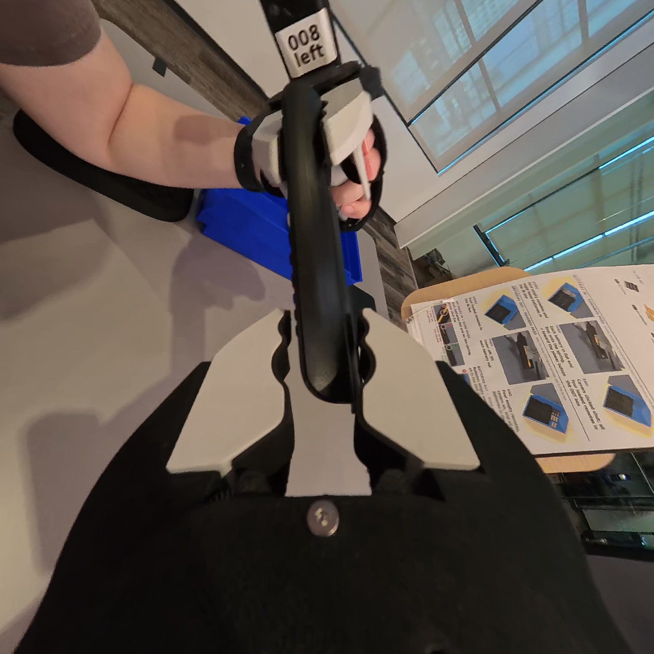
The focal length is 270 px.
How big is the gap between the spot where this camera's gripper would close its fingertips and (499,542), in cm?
11.2

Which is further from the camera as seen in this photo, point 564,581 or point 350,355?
point 350,355

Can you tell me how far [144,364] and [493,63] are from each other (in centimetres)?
348.9

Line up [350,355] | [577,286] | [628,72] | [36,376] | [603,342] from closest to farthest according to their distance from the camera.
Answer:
1. [350,355]
2. [36,376]
3. [603,342]
4. [577,286]
5. [628,72]

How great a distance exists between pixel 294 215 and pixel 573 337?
50.8 cm

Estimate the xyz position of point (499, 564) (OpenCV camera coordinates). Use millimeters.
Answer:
(28, 38, 45)

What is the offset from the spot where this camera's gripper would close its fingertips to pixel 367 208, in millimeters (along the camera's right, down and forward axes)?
(40, -106, 114)

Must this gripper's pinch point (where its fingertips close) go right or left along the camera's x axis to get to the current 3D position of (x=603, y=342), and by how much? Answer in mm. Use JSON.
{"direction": "right", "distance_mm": 420}

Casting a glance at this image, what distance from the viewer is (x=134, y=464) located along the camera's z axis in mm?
63

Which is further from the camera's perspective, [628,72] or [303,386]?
[628,72]

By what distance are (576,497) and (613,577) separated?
5.480m

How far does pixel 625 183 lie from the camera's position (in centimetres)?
347.7

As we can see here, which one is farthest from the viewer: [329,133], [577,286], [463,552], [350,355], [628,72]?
[628,72]

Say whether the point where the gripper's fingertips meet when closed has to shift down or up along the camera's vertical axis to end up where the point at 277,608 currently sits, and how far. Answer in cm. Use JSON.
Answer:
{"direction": "down", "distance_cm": 4.8}

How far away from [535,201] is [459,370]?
441.8 centimetres

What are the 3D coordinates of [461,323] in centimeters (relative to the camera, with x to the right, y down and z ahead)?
(24.6, -0.6, 50.3)

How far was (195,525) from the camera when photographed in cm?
4.9

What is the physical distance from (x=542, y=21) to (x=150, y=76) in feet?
10.726

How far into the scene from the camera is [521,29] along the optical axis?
218.6 cm

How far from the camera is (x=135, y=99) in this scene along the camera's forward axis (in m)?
0.298

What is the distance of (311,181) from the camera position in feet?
0.420

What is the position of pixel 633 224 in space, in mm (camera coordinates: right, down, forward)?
(4552, -1521, 4076)

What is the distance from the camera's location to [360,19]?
6.759 ft

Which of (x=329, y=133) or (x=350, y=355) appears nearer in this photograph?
(x=350, y=355)

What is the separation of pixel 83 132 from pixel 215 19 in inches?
103.84

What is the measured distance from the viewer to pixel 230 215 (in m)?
0.393

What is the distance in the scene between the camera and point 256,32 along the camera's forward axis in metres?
2.023
